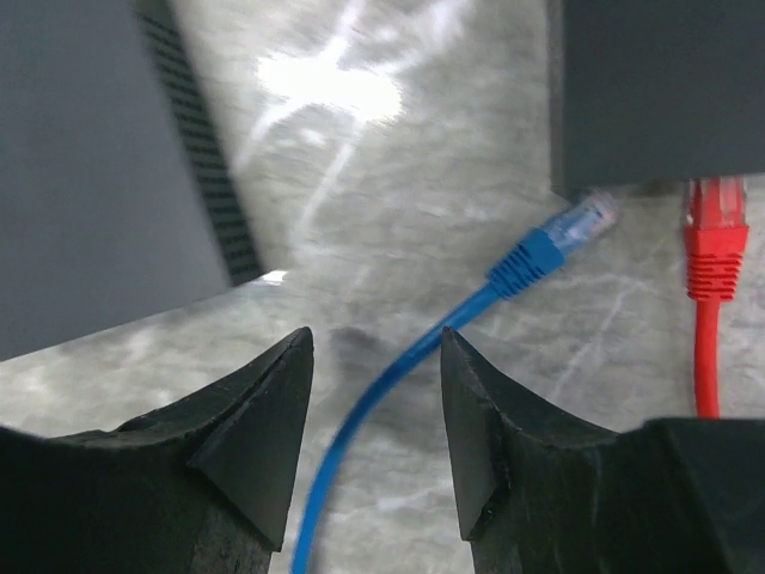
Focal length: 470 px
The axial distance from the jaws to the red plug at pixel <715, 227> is 13 mm.
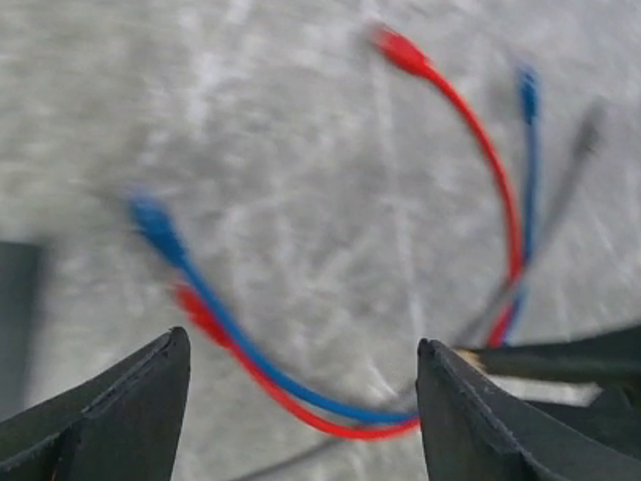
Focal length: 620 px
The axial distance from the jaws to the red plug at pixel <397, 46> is 235 mm.
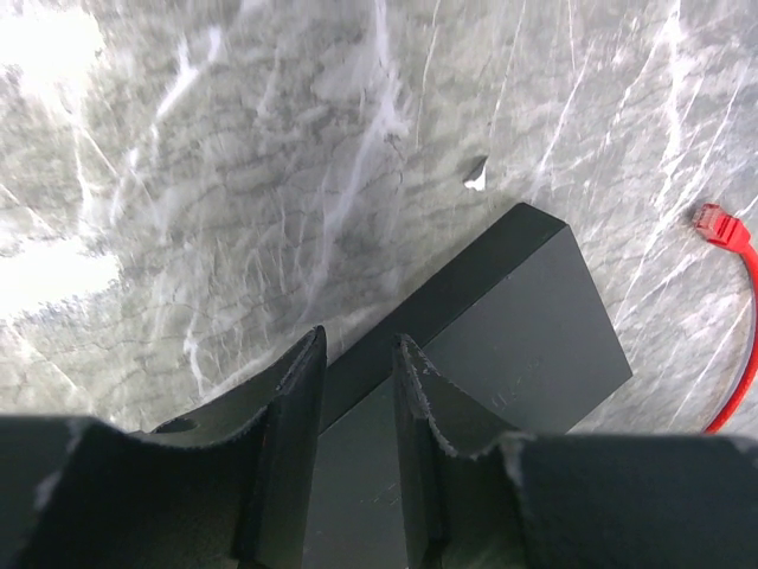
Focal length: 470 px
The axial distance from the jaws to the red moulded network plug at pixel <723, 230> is 82 mm.
